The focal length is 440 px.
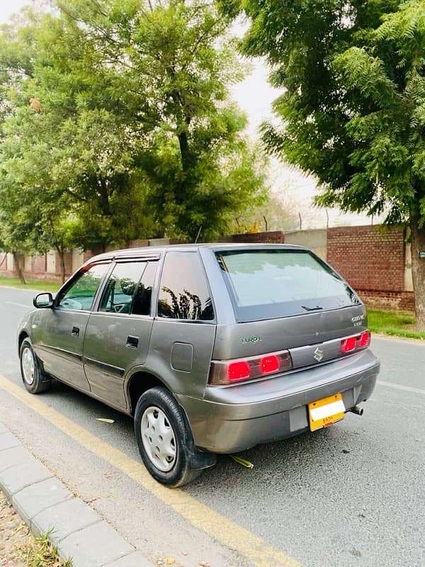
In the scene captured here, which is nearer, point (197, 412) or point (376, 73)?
point (197, 412)

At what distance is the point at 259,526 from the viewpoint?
257 cm

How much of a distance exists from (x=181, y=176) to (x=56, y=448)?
14.1 m

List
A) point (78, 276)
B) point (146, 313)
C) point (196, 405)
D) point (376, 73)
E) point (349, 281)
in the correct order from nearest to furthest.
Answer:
point (196, 405) → point (146, 313) → point (78, 276) → point (376, 73) → point (349, 281)

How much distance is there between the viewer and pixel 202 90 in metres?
15.0

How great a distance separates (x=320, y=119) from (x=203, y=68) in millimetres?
7667

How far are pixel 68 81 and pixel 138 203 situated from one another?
576cm

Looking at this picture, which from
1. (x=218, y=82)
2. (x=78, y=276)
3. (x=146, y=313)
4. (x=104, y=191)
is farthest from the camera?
(x=104, y=191)

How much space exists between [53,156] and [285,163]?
9264 millimetres

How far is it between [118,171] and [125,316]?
13.4m

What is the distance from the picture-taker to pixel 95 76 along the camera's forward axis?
15617 mm

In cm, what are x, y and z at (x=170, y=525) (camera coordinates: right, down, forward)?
(-25, 144, 261)

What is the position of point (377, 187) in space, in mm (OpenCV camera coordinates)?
(3410, -1987, 9086)

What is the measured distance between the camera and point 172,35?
14055mm

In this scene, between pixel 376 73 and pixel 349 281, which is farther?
pixel 349 281

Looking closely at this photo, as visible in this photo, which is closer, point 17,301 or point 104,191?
point 17,301

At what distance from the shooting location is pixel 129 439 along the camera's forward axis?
12.5 feet

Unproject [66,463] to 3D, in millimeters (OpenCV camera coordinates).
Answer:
(-1128, 1391, 3385)

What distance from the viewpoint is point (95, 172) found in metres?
16.5

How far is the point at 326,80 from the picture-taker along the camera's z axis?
30.0 feet

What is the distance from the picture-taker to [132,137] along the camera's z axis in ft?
55.6

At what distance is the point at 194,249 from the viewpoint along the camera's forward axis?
10.4ft

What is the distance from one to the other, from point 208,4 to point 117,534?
16468 millimetres
